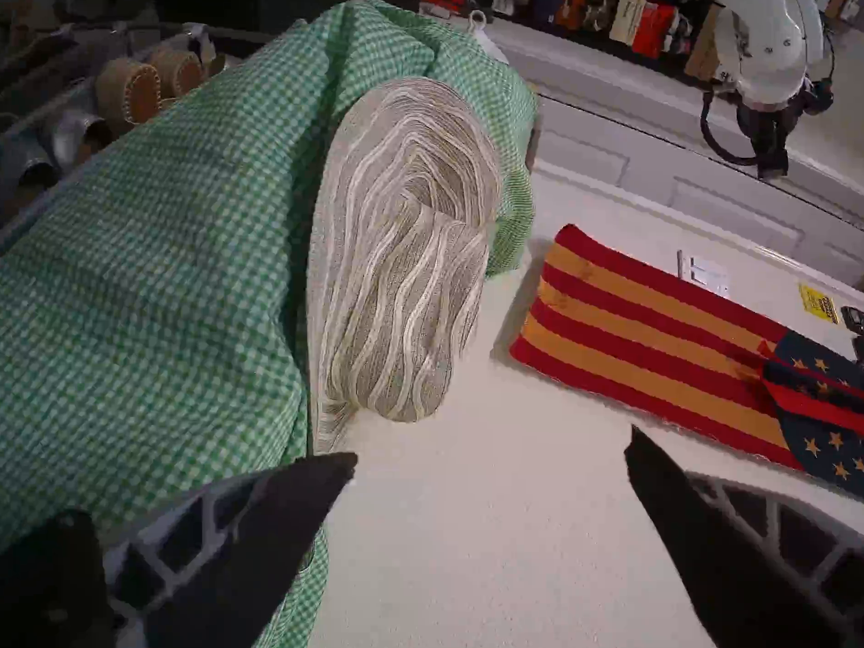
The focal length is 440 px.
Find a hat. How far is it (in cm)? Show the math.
Position in the image: (403, 256)
Edge pixels: (381, 415), (420, 77)
Size in the image = √((420 - 381)² + (415 - 77)²) = 340 px
True size ≈ 26.0 cm
Depth = focal length × true size / size in the image = 440 × 26.0 / 340 = 33.6 cm
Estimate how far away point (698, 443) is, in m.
0.649
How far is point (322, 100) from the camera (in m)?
0.264
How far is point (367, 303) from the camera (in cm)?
33.1
